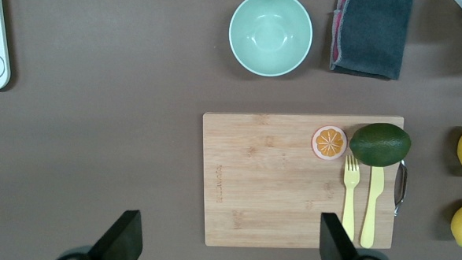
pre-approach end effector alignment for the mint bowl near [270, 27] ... 0.040 m right, then 0.150 m up
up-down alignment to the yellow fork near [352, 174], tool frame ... 0.087 m down
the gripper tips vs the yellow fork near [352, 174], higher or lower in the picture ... lower
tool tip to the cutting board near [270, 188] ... 0.364 m
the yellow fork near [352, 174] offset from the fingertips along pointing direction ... 0.329 m
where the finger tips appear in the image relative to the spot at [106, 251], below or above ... above
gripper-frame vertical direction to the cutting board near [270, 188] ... down
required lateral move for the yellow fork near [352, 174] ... right
